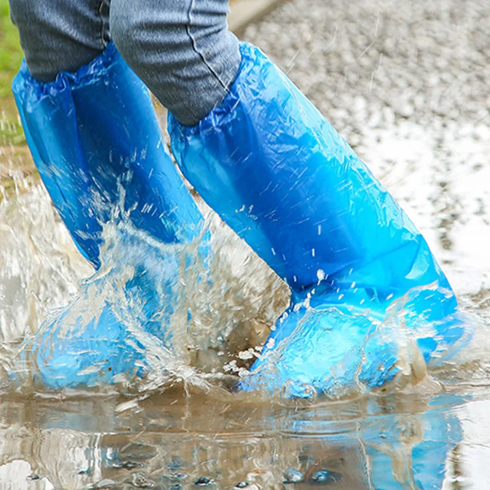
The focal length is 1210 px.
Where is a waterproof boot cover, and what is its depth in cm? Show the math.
Pixel: (318, 239)
Edges: (229, 89), (399, 376)
Size in the image = √((399 − 229)² + (376 − 89)²) = 334 px
Physical size ≈ 38.0 cm
Distance from the camera = focal length × physical size ÷ size in the image = 1210 × 38.0 ÷ 334 = 137.7 cm
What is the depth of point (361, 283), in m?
1.409
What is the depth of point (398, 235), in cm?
142.7
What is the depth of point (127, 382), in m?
1.442
